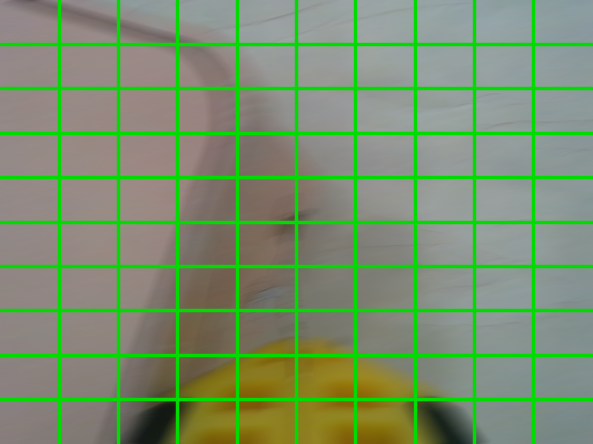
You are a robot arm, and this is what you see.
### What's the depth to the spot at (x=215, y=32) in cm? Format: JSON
{"estimate_cm": 15.5}

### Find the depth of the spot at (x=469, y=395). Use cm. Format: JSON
{"estimate_cm": 12.4}

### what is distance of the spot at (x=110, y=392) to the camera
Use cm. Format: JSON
{"estimate_cm": 7.0}

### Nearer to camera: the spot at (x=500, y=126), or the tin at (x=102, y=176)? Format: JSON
{"estimate": "tin at (x=102, y=176)"}

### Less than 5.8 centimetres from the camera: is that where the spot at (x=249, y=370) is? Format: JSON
{"estimate": false}

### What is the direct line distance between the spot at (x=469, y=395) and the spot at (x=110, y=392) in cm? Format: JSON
{"estimate_cm": 11.4}

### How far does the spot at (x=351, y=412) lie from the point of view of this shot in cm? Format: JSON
{"estimate_cm": 6.0}

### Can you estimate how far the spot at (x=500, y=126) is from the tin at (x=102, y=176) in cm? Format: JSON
{"estimate_cm": 12.7}

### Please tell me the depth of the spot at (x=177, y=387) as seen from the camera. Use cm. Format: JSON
{"estimate_cm": 7.1}

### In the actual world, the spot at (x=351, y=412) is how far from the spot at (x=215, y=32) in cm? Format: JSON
{"estimate_cm": 15.3}

